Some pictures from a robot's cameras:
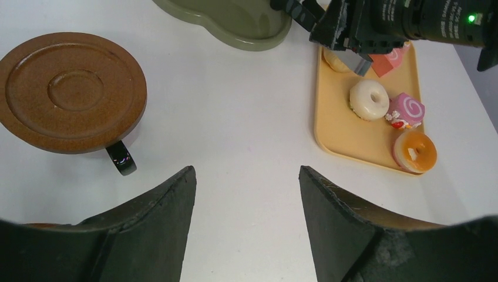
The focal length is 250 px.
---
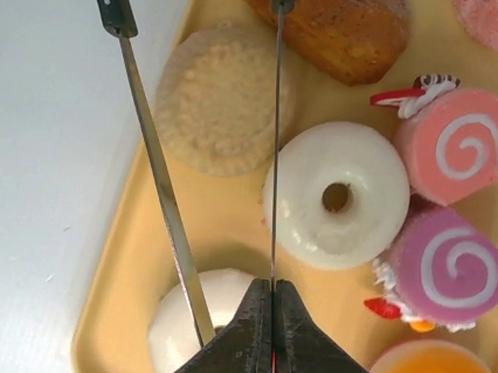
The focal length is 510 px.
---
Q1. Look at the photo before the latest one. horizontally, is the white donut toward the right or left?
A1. Right.

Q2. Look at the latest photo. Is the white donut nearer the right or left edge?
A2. Right.

